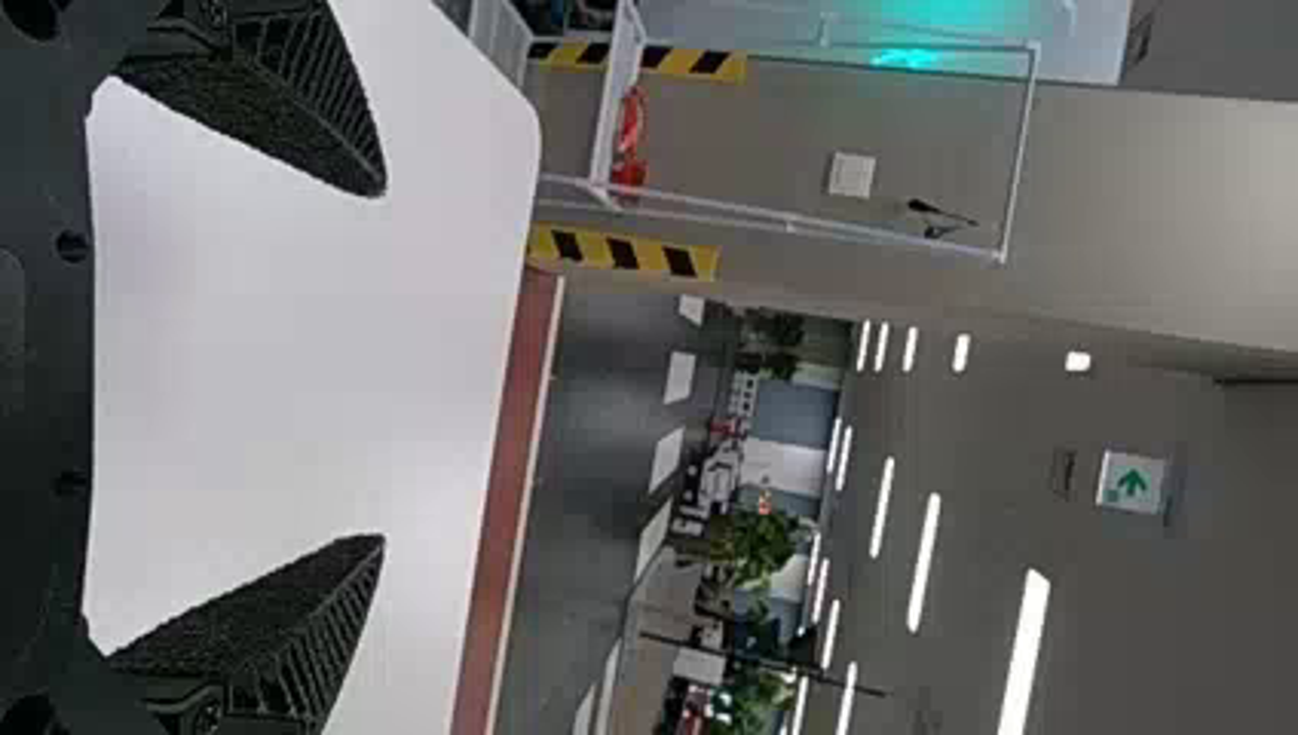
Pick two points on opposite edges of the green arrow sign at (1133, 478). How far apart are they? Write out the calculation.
True size: about 22.9 cm
Edge pixels: (1129, 508), (1137, 454)
Apparent size = sqrt((1137 - 1129)^2 + (508 - 454)^2) = 55 px
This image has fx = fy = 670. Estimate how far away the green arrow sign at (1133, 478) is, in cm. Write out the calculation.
Depth = focal length * true size / apparent size = 670 * 22.9 / 55 = 279.0 cm
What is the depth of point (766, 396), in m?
14.446
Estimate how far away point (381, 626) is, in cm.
45.2
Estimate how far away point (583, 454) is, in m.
4.052
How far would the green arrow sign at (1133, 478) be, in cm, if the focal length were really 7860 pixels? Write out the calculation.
Depth = focal length * true size / apparent size = 7860 * 22.9 / 55 = 3272.6 cm
